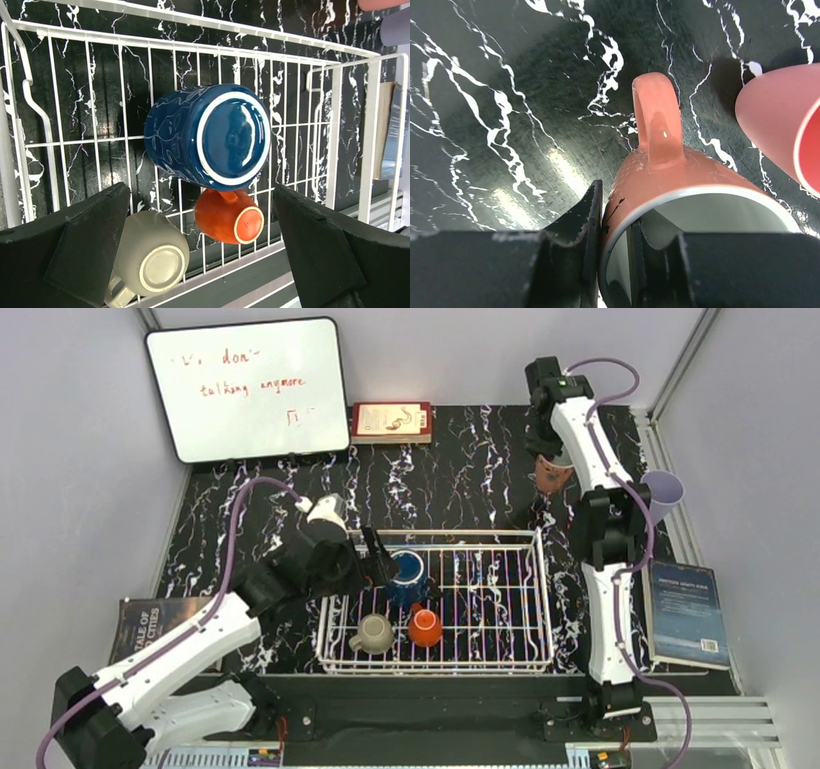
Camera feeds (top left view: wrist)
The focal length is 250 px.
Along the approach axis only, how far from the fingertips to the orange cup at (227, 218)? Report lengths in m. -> 0.029 m
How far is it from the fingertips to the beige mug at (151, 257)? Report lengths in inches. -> 3.4 in
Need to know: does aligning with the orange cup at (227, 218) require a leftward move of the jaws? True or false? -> false
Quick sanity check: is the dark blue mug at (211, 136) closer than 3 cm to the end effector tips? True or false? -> false
